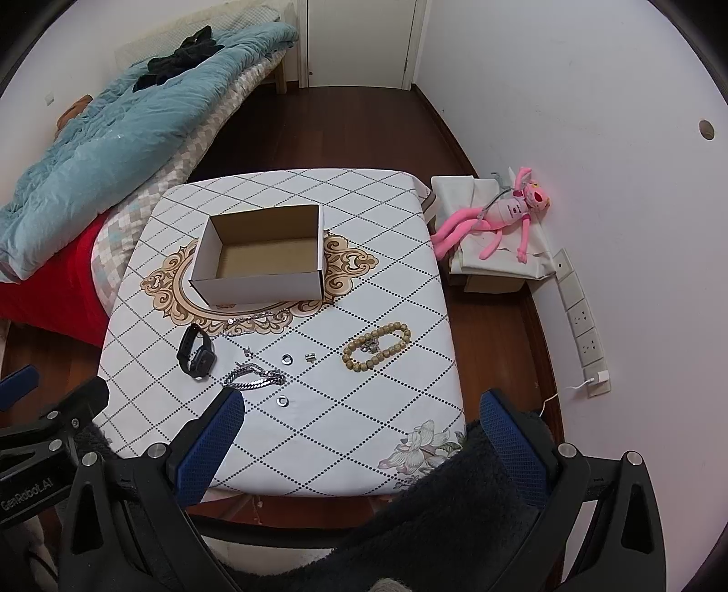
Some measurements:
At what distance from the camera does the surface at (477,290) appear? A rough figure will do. About 84 centimeters.
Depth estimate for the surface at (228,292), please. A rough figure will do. About 35 centimeters from the camera.
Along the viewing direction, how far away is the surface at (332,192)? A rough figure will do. That's 50 centimeters.
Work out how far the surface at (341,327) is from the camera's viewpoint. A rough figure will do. 38 centimeters from the camera.
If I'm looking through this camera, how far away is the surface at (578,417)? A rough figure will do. About 60 centimeters.
